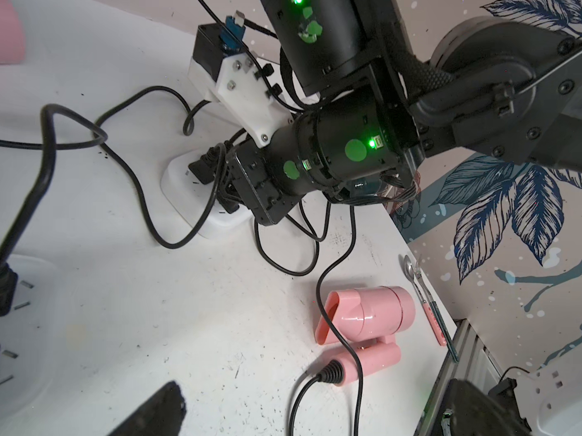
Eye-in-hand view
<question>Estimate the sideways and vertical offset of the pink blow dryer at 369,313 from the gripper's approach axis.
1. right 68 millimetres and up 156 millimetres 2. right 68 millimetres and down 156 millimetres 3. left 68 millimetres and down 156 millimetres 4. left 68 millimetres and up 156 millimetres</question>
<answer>2</answer>
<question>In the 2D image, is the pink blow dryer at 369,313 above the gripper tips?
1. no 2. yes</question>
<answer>2</answer>
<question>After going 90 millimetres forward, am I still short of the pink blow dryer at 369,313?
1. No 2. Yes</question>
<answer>2</answer>
